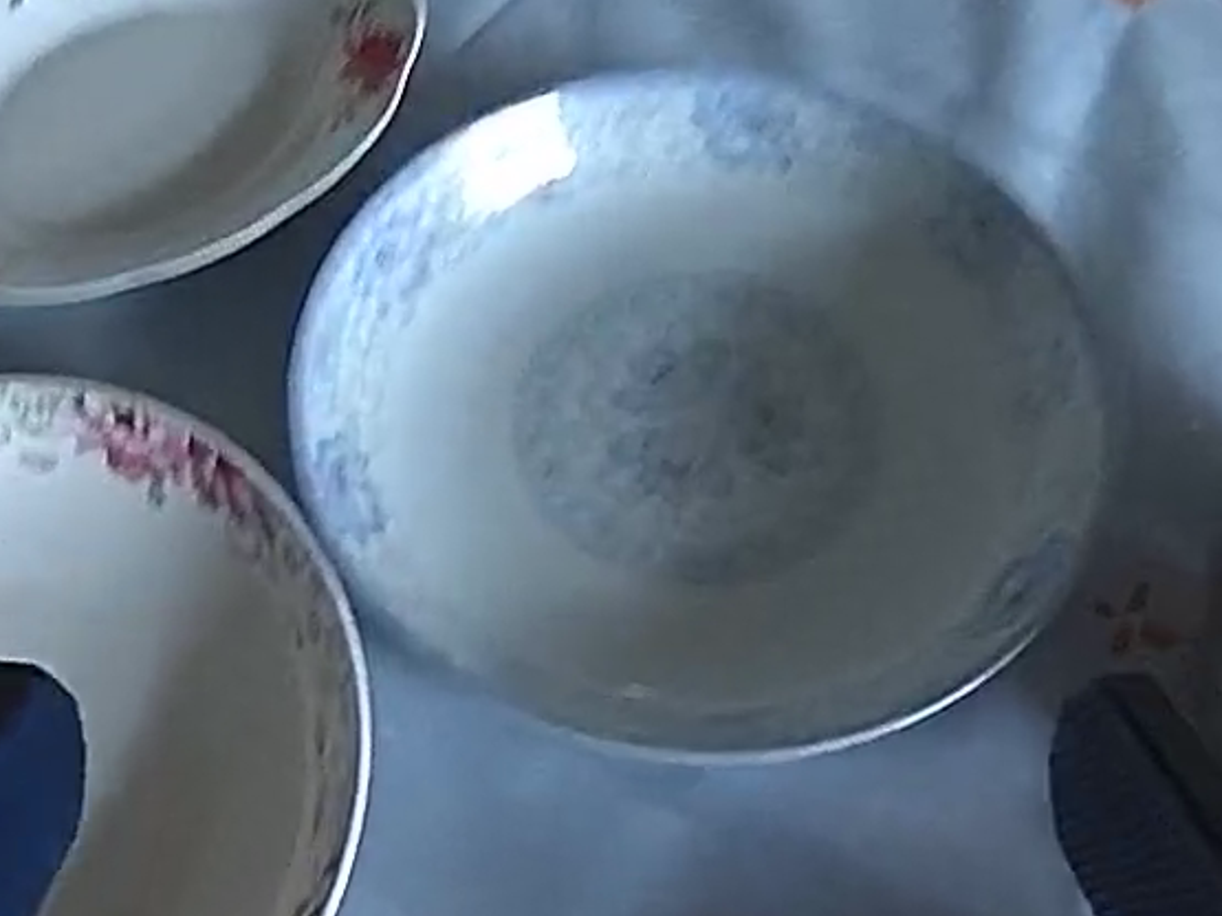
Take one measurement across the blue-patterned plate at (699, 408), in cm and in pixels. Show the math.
Actual span ≈ 17.3 cm
Edges: (316, 285), (1080, 540)
Span in pixels = sqrt((1080 - 316)^2 + (540 - 285)^2) = 805 px
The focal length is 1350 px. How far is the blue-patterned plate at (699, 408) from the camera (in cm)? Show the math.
Distance from the camera = focal length * actual span / span in pixels = 1350 * 17.3 / 805 = 29.0 cm
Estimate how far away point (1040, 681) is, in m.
0.264
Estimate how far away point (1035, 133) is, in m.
0.364
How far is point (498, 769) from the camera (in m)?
0.258
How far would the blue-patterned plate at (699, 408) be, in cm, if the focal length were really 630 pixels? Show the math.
Distance from the camera = focal length * actual span / span in pixels = 630 * 17.3 / 805 = 13.5 cm
